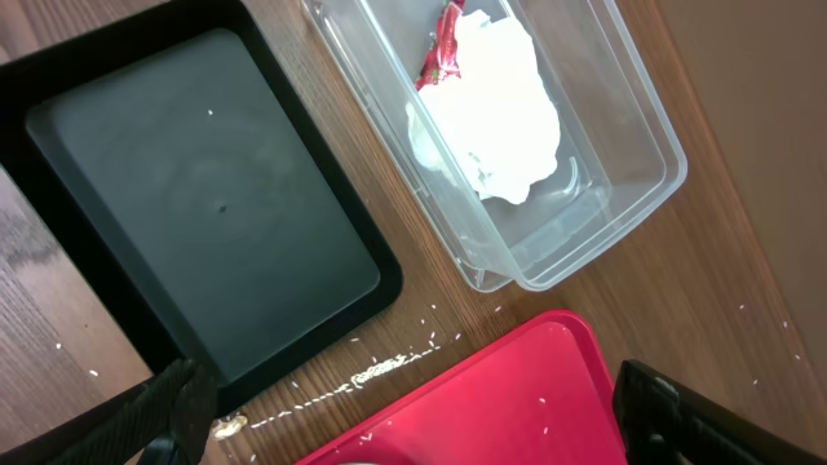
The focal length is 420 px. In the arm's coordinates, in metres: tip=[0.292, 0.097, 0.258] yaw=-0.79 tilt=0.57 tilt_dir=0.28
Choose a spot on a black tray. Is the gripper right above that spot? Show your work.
Black tray: pixel (168, 160)
Where the gripper would land: (316, 284)
Gap right in the image ≈ -0.114 m
Gap up in the image ≈ 0.096 m
Image right, in the arm's axes = (cos(yaw), sin(yaw)) = (cos(-0.79), sin(-0.79)) = (0.704, -0.710)
Image up, in the arm's axes = (-sin(yaw), cos(yaw)) = (0.710, 0.704)
Move = gap right * image right + gap up * image up = -0.114 * (0.704, -0.710) + 0.096 * (0.710, 0.704) = (-0.012, 0.149) m
Goal = tip + move = (0.292, 0.097) + (-0.012, 0.149) = (0.280, 0.246) m
Length of the move = sqrt((-0.012)^2 + 0.149^2) = 0.149 m
Lined up (within 0.02 m)? 0.149 >= 0.02, so no
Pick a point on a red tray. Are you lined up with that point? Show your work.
Red tray: pixel (514, 408)
Where the gripper would land: (316, 284)
Gap right in the image ≈ 0.190 m
Gap up in the image ≈ -0.122 m
Image right, in the arm's axes = (cos(yaw), sin(yaw)) = (cos(-0.79), sin(-0.79)) = (0.704, -0.710)
Image up, in the arm's axes = (-sin(yaw), cos(yaw)) = (0.710, 0.704)
Move = gap right * image right + gap up * image up = 0.190 * (0.704, -0.710) + (-0.122) * (0.710, 0.704) = (0.047, -0.221) m
Goal = tip + move = (0.292, 0.097) + (0.047, -0.221) = (0.339, -0.124) m
Length of the move = sqrt(0.047^2 + (-0.221)^2) = 0.226 m
Lined up (within 0.02 m)? 0.226 >= 0.02, so no
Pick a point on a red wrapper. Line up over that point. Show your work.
Red wrapper: pixel (441, 66)
Where the gripper would land: (316, 284)
Gap right in the image ≈ 0.098 m
Gap up in the image ≈ 0.189 m
Image right, in the arm's axes = (cos(yaw), sin(yaw)) = (cos(-0.79), sin(-0.79)) = (0.704, -0.710)
Image up, in the arm's axes = (-sin(yaw), cos(yaw)) = (0.710, 0.704)
Move = gap right * image right + gap up * image up = 0.098 * (0.704, -0.710) + 0.189 * (0.710, 0.704) = (0.203, 0.063) m
Goal = tip + move = (0.292, 0.097) + (0.203, 0.063) = (0.495, 0.160) m
Length of the move = sqrt(0.203^2 + 0.063^2) = 0.213 m
Already lined up (within 0.02 m)? 0.213 >= 0.02, so no
